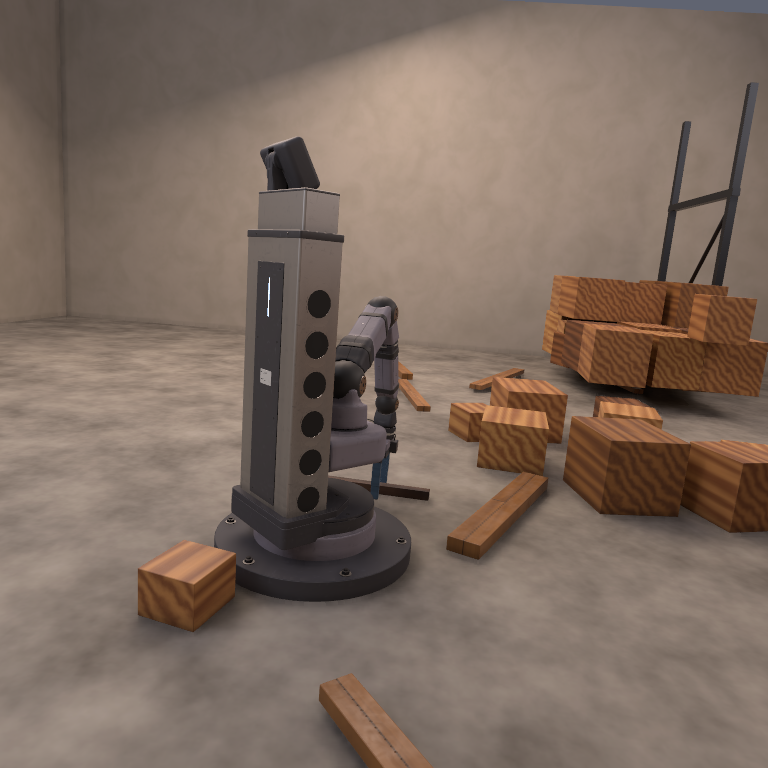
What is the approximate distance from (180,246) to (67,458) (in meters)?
4.115

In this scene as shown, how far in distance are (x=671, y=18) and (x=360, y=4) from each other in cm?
262.6

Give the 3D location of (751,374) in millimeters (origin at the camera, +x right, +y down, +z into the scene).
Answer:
(2054, -53, 3358)

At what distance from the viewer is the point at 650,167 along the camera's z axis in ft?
17.246

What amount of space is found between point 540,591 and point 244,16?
561.4 centimetres

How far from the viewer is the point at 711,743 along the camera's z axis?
37.57 inches

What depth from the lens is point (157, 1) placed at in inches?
209.28

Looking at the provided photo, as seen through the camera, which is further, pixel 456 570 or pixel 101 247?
pixel 101 247

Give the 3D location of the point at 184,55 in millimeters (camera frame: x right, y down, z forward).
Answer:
(-1787, -2943, 5382)

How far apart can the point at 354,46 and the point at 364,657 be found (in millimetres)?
5414

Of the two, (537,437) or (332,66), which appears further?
(332,66)

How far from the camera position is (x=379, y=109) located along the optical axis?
5.340 metres

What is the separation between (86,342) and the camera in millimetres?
4377

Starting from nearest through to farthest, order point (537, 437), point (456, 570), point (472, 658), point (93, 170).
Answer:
1. point (472, 658)
2. point (456, 570)
3. point (537, 437)
4. point (93, 170)

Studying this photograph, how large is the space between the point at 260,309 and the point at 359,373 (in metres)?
0.278

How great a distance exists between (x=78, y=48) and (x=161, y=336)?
2839 mm

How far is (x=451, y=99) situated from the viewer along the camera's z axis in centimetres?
527.9

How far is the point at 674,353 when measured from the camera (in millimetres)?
3386

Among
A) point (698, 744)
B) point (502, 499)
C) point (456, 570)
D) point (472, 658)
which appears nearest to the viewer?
point (698, 744)

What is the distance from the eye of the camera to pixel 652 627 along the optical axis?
126.8 centimetres

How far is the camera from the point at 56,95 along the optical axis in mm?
5462

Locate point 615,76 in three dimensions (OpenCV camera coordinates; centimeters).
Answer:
(198.3, -263.4, 514.5)
